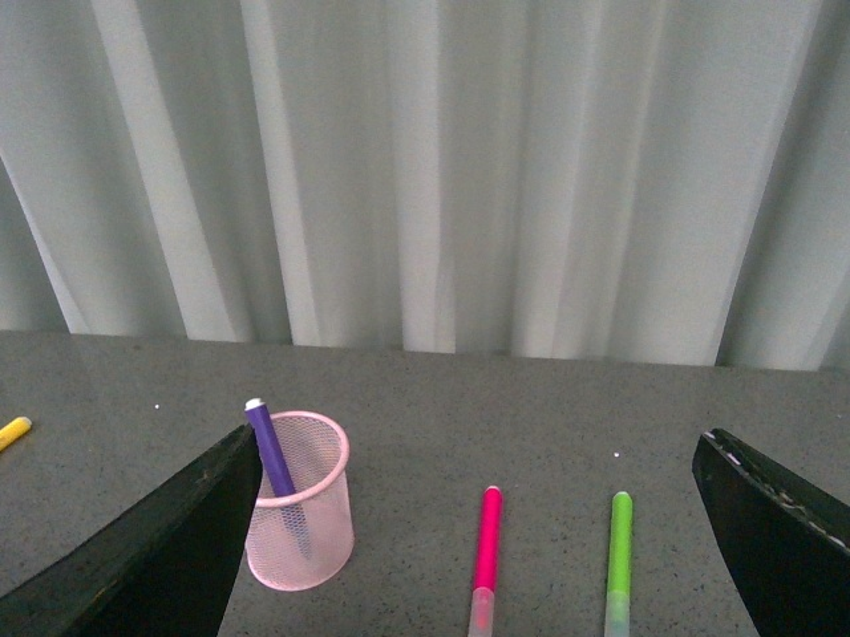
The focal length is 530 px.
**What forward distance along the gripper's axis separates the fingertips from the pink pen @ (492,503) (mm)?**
227 mm

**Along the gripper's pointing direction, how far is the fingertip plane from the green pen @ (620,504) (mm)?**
221 mm

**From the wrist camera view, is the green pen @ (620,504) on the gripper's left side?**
No

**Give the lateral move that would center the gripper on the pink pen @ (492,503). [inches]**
1.8 in to the right

